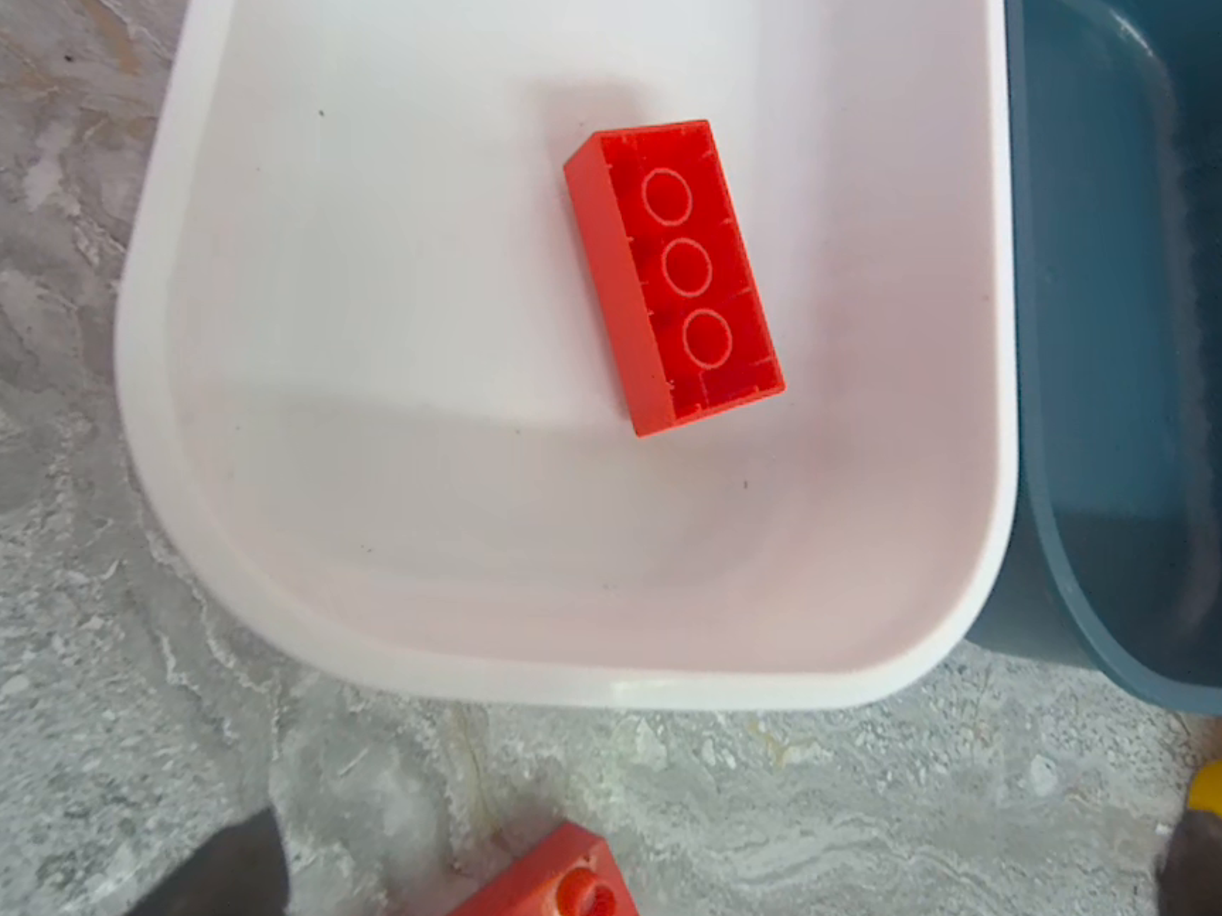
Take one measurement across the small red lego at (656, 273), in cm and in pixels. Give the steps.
True span ≈ 3.6 cm
Edge pixels: (596, 291), (743, 248)
Span in pixels = √((743 - 596)² + (291 - 248)²) = 153 px
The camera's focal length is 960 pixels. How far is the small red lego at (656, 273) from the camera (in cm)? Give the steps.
Distance from the camera = focal length · true span / span in pixels = 960 · 3.6 / 153 = 22.6 cm
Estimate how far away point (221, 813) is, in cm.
17.3
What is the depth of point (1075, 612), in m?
0.200
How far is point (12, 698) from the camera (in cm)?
16.1
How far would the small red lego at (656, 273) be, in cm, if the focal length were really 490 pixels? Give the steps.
Distance from the camera = focal length · true span / span in pixels = 490 · 3.6 / 153 = 11.5 cm
